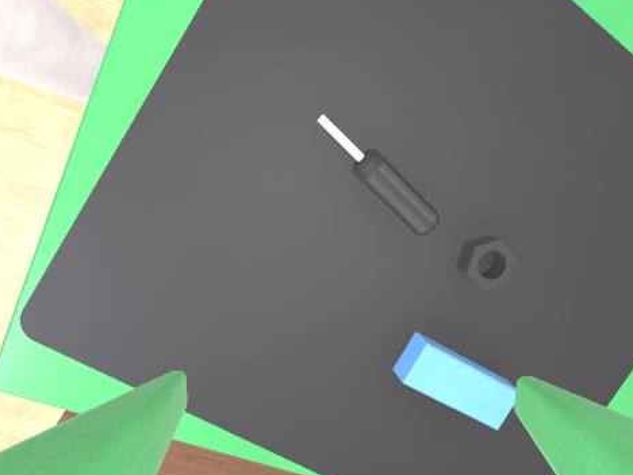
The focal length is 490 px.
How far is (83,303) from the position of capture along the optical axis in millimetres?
307

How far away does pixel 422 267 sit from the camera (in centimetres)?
34.2

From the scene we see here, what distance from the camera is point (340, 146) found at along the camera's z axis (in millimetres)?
317

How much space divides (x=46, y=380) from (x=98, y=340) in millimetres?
43

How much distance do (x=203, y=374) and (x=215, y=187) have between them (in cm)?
12.6

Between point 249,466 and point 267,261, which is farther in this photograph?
point 249,466

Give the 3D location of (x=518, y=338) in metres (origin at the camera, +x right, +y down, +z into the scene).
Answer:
(0.152, 0.076, 0.365)

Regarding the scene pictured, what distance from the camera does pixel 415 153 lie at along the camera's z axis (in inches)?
12.86

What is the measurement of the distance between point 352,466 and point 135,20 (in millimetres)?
332

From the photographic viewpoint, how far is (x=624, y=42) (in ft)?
1.11

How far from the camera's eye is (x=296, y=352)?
0.34m

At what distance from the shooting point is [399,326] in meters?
0.35

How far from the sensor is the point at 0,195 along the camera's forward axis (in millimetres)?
1118

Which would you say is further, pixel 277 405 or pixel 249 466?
pixel 249 466

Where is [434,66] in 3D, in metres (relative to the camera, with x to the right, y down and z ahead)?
(0.077, -0.110, 0.319)

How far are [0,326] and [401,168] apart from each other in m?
1.20

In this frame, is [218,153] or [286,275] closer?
[218,153]
